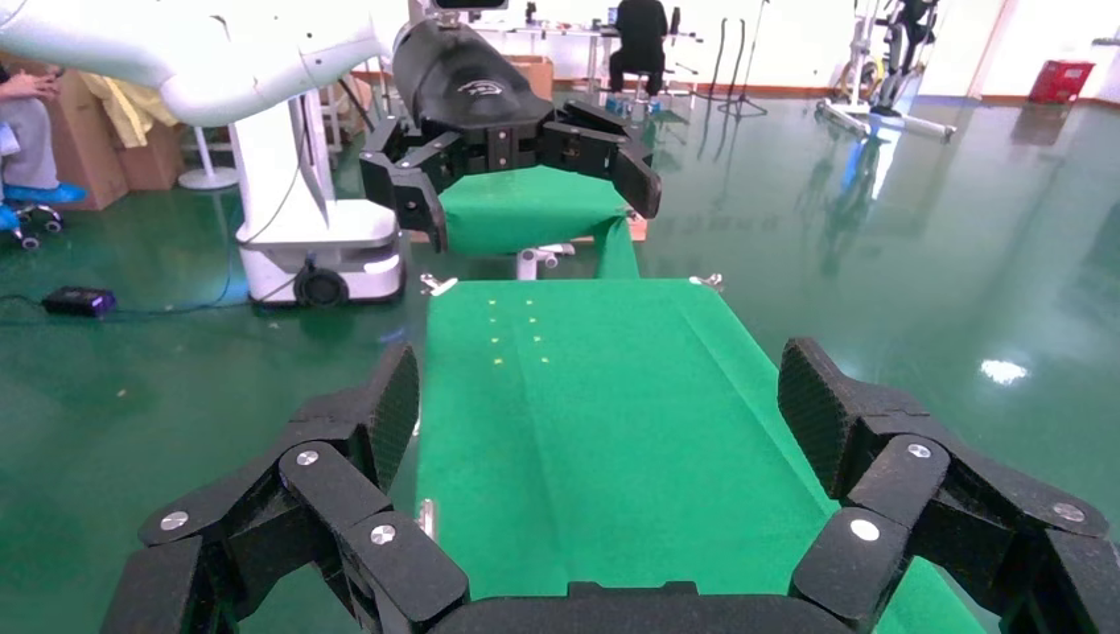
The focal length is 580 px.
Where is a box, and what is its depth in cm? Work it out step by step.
Pixel: (153, 164)
Edge pixels: (147, 133), (153, 191)
Size in pixels = √((153 − 147)² + (191 − 133)²) = 58 px
Real size ≈ 29.4 cm
Distance = focal length × real size ÷ size in pixels = 580 × 29.4 ÷ 58 = 294.0 cm
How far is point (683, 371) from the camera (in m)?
0.925
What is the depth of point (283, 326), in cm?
200.8
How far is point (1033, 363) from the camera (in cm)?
200.3
